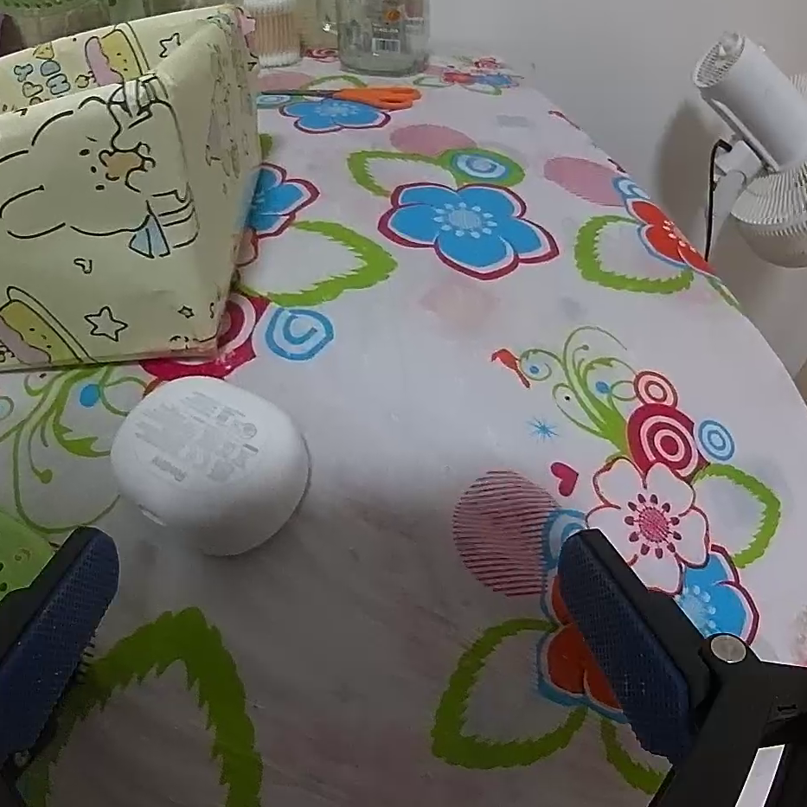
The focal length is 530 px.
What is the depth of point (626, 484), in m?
0.139
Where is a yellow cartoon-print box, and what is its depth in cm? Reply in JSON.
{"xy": [13, 240], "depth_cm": 13.2}
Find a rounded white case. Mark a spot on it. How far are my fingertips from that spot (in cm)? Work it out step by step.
Where the fingertips would meet: at (341, 528), depth ≈ 12.9 cm
Rounded white case: at (212, 464), depth ≈ 12.9 cm
Forward = object depth - fingertip depth = 12.9 - 12.9 = 0.0 cm
Right of the fingertips ≈ -3.2 cm
Down from the fingertips ≈ -1.6 cm
Total distance = √(forward² + right² + down²) = √(0.0² + (-3.2)² + (-1.6)²) = 3.6 cm
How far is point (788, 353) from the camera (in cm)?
92.3
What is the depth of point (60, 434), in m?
0.161
